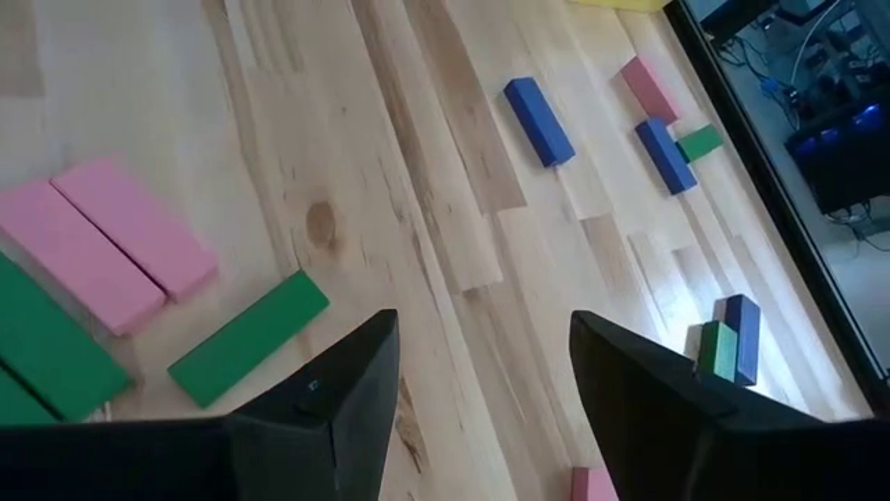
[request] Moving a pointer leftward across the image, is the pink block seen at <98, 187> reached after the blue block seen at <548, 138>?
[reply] Yes.
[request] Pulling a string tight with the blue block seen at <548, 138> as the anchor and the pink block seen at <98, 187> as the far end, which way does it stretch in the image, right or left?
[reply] Left.
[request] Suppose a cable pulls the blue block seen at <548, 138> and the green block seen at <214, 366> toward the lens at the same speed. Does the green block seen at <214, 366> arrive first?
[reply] Yes.
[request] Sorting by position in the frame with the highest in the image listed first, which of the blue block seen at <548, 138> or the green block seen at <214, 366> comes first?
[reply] The blue block.
